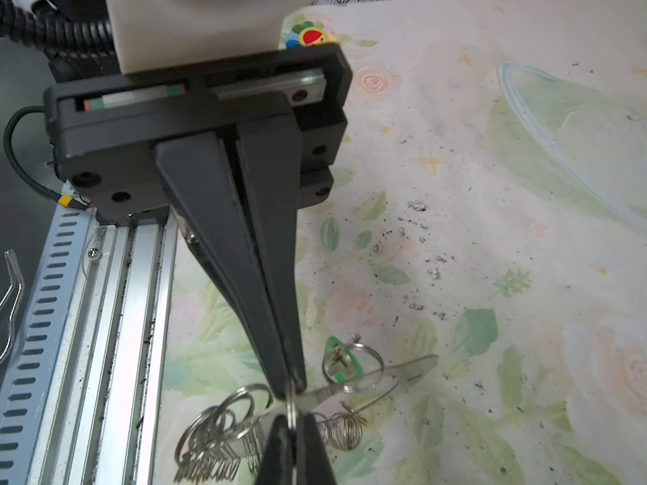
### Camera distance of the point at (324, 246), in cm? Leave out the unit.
33.4

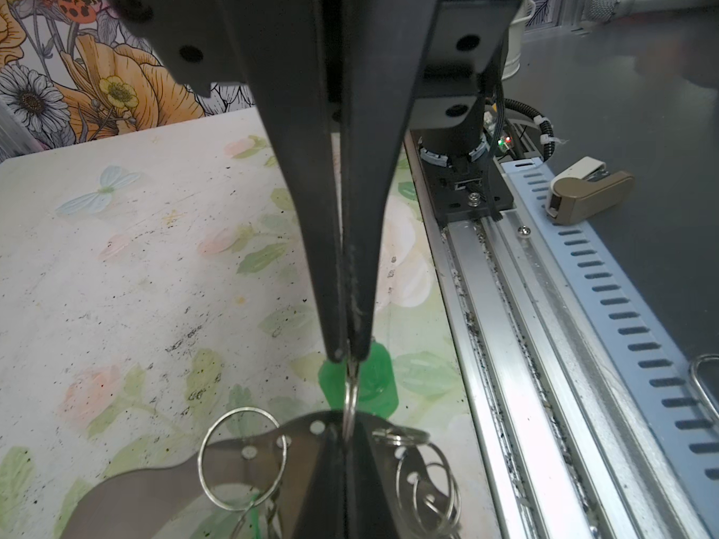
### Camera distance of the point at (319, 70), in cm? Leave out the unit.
7.5

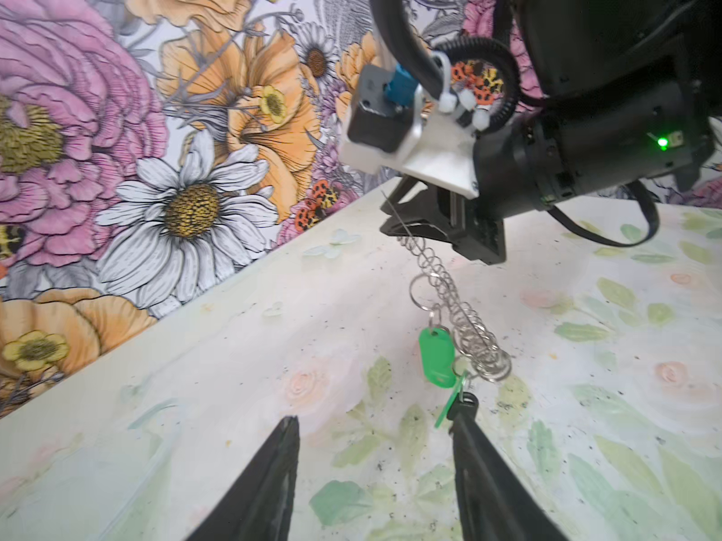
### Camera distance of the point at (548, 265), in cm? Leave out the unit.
42.8

